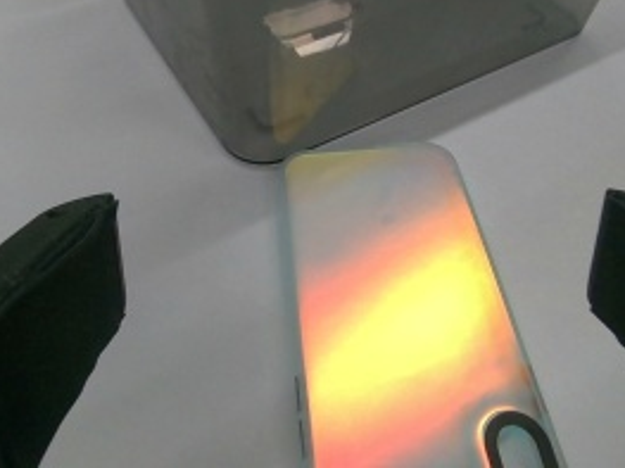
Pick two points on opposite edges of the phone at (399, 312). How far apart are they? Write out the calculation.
True span ≈ 7.1 cm
Opposite edges: (298, 320), (504, 304)
Span in pixels = sqrt((504 - 298)^2 + (320 - 304)^2) = 207 px
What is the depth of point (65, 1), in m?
0.29
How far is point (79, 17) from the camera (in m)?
0.28
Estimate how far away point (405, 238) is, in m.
0.19
